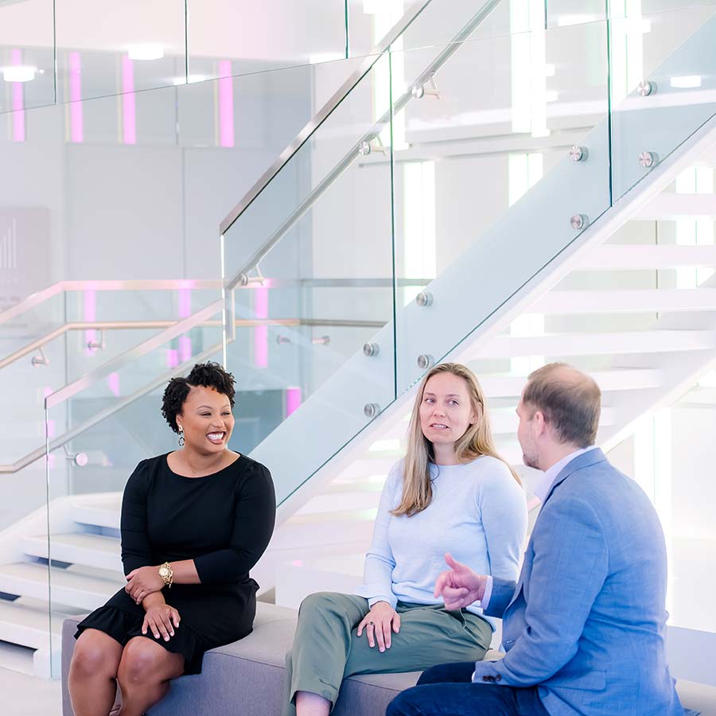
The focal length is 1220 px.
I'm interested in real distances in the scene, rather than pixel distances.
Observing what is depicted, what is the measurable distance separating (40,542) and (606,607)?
11.7 ft

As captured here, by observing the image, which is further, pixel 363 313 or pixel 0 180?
pixel 0 180

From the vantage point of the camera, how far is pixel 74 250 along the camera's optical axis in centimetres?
823

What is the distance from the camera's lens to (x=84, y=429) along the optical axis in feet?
16.7

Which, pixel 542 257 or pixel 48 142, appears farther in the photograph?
pixel 48 142

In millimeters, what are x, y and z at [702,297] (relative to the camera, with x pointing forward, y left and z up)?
(4688, -1324, 231)

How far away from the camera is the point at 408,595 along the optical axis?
3.20 metres

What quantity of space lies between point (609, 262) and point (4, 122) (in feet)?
17.5

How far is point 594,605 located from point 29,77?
16.0 feet

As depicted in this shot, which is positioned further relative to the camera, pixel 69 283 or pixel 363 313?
pixel 69 283

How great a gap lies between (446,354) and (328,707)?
1.60m

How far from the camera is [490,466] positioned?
10.5 ft

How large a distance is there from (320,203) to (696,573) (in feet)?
7.37

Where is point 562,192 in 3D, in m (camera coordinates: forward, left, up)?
(4.09, -0.68, 0.56)

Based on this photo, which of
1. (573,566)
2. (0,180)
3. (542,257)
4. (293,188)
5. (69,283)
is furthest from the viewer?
(0,180)

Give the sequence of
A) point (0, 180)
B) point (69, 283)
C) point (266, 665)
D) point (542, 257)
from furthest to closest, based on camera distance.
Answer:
point (0, 180) → point (69, 283) → point (542, 257) → point (266, 665)

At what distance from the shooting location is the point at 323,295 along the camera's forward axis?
4715mm

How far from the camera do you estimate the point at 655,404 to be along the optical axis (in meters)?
4.97

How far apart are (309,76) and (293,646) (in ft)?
18.9

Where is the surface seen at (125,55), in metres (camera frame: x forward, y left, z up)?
(6.27, 1.19, 1.55)

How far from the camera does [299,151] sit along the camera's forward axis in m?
4.80

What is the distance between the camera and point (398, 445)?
5.05 m

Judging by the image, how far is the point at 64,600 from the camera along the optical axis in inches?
183
